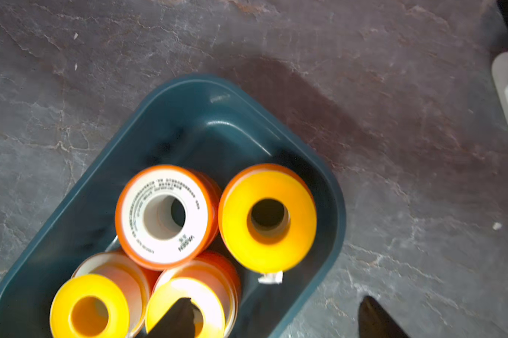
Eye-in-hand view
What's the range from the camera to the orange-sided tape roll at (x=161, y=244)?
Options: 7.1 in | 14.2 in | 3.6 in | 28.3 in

7.1 in

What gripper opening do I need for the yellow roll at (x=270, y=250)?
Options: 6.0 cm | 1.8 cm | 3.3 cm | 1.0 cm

6.0 cm

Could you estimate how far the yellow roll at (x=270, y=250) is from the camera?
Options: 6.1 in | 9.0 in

6.1 in

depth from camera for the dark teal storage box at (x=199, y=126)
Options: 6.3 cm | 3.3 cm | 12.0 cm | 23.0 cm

23.0 cm

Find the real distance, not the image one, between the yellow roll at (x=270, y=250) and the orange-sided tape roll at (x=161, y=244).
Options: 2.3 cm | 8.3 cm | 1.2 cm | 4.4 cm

8.3 cm

